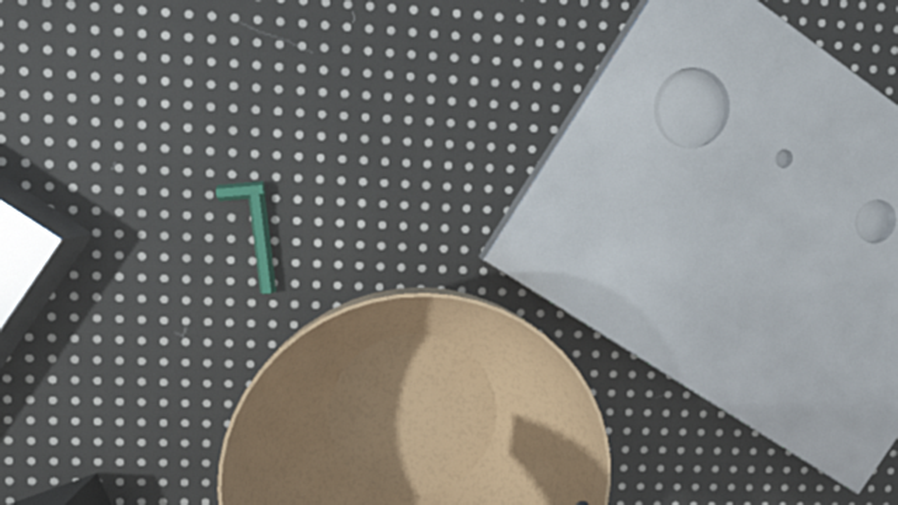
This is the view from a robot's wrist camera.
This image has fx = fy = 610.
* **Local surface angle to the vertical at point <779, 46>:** 90°
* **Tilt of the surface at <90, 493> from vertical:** 0°
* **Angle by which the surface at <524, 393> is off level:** 51°
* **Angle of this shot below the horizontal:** 82°
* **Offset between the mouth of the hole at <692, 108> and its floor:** 0.4 centimetres
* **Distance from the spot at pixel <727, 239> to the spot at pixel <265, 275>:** 18.4 centimetres
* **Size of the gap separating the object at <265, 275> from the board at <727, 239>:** 8.2 centimetres
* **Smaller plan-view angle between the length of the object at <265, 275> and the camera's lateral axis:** 85°
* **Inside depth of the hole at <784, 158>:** 0.4 centimetres
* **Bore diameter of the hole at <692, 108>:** 3.1 centimetres
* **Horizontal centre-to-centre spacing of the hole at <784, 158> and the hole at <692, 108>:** 4.4 centimetres
